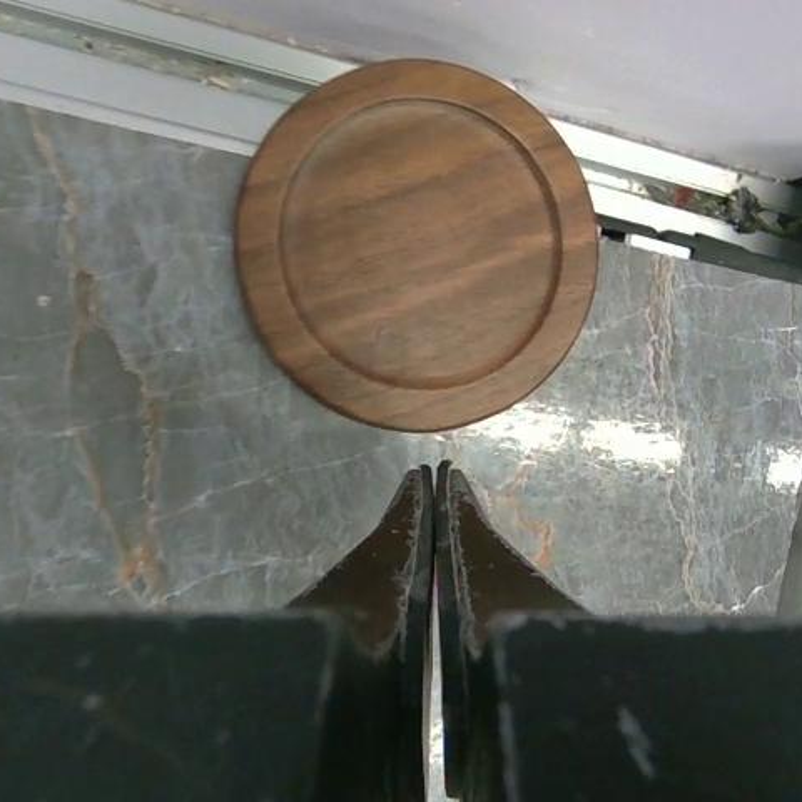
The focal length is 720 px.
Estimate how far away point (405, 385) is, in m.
0.17
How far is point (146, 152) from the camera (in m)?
0.17
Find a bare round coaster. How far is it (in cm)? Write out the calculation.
Pixel: (415, 218)
Endpoints: (357, 71), (474, 419)
Span in pixels = √((474 − 357)² + (419 − 71)²) = 367 px
Actual span ≈ 8.6 cm
Depth = focal length × actual span ÷ span in pixels = 720 × 8.6 ÷ 367 = 16.9 cm
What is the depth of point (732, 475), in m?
0.20
